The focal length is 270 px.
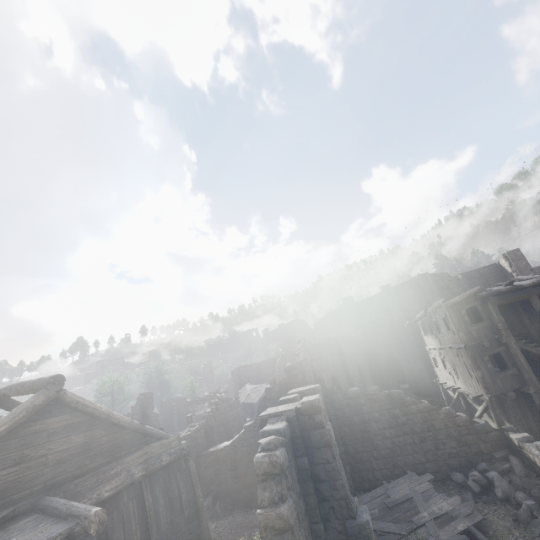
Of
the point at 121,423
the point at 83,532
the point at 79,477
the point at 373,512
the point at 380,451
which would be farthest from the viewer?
the point at 380,451

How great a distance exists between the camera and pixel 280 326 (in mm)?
64000

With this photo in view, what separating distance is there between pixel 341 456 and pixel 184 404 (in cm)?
3148

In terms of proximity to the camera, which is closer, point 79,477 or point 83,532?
point 83,532

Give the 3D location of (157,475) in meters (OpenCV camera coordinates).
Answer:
(-3.89, 7.10, 9.33)

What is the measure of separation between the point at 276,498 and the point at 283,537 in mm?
710

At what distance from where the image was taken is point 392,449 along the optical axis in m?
15.5

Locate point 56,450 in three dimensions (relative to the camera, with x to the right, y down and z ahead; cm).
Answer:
(-583, 493, 738)

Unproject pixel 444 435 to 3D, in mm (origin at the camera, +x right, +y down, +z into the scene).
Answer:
(9675, 9206, 14992)

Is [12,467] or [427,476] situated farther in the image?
[427,476]

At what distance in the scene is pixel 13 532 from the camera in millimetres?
5656

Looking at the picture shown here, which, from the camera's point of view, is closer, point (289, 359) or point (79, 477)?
point (79, 477)

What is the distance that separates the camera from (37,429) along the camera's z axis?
7160mm

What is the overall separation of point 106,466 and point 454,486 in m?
16.1

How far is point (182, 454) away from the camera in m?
10.3

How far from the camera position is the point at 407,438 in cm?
1541

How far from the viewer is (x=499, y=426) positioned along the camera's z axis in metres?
14.8

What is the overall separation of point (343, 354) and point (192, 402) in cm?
2750

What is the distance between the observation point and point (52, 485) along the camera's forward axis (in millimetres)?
7109

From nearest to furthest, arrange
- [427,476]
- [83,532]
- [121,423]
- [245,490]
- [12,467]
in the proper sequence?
[83,532]
[12,467]
[121,423]
[427,476]
[245,490]

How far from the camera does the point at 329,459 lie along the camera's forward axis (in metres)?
8.42

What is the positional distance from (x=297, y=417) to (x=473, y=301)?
47.9ft

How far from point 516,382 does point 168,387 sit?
60.3m
